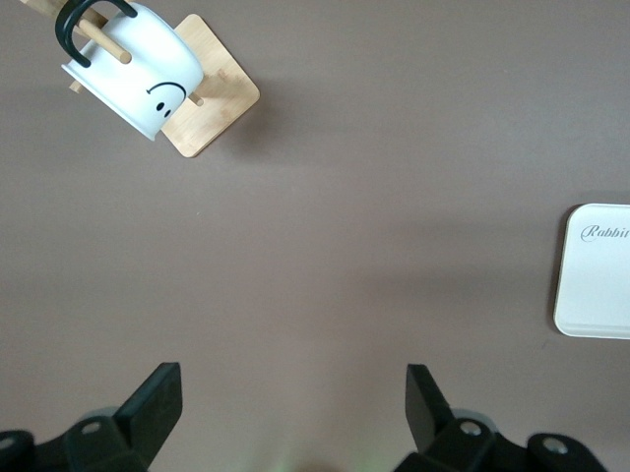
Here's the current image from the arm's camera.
Input: I'd like the distance from the camera to the spot at pixel (393,367).
(A) 459 mm
(B) 662 mm
Output: B
Input: farther from camera: the spot at pixel (130,442) or the spot at pixel (89,86)?
(A) the spot at pixel (89,86)
(B) the spot at pixel (130,442)
Output: A
Input: Estimate depth: the spot at pixel (506,51).
(A) 572 mm
(B) 1614 mm
(C) 961 mm
Output: A
Input: Of the spot at pixel (172,46) and the spot at pixel (103,168), which sits deeper in the scene?
(A) the spot at pixel (103,168)
(B) the spot at pixel (172,46)
Output: A
Input: i need the depth for the spot at pixel (45,335)
(A) 688 mm
(B) 436 mm
(C) 277 mm
Output: A
Input: How far apart, point to point, are the spot at pixel (130,442) and the spot at pixel (45,335)?
(A) 343 mm
(B) 736 mm
(C) 1579 mm
Output: B
